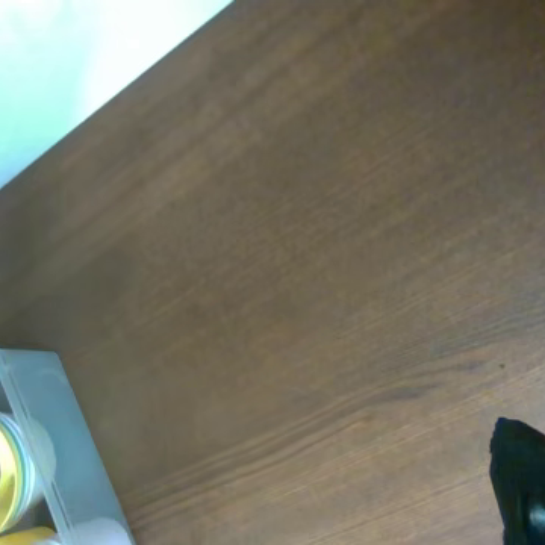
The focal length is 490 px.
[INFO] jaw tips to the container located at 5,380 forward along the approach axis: 287 millimetres
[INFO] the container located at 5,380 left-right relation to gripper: Left
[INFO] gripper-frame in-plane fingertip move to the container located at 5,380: Left 207 millimetres; down 203 millimetres
